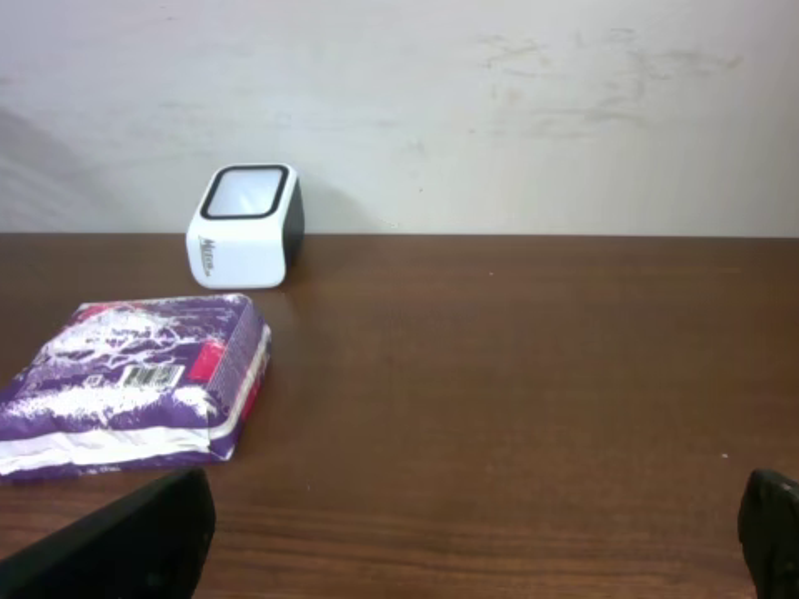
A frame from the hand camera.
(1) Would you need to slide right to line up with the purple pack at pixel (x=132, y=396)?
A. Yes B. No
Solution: B
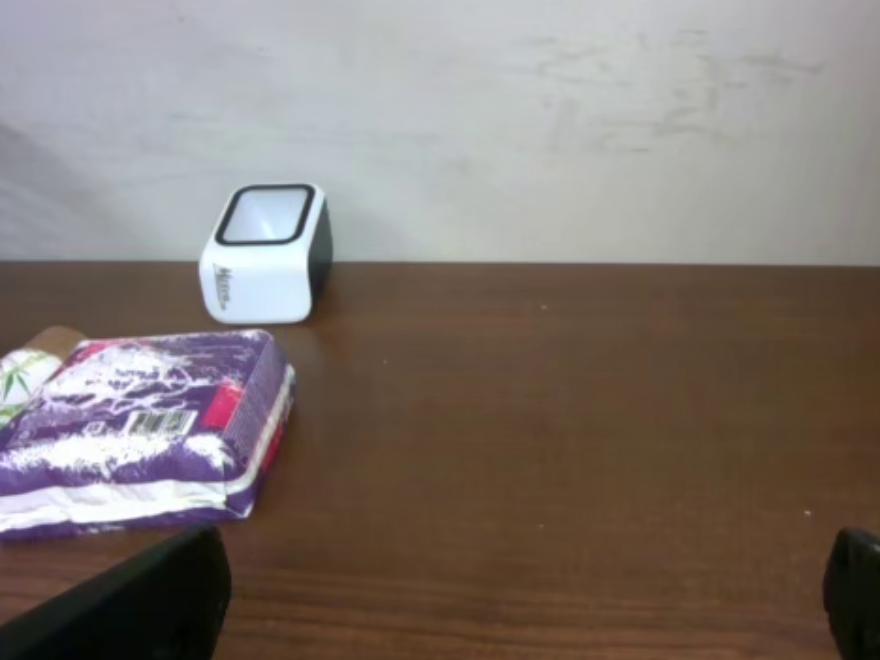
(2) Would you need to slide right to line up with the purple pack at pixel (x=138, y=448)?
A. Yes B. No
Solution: B
